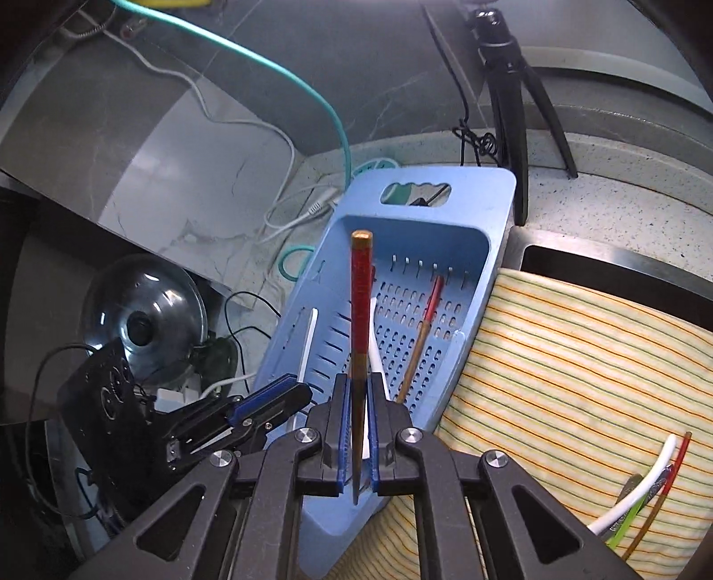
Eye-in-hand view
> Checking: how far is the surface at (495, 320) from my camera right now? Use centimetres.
Estimated at 19.4 centimetres.
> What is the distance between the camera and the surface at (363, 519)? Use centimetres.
15.1 centimetres.
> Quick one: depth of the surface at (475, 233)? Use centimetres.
18.4 centimetres or so.
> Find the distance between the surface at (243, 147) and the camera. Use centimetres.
I'd estimate 38.3 centimetres.
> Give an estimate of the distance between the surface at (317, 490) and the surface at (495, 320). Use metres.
Roughly 0.179 metres.
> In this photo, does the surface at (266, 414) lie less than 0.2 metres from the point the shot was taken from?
yes
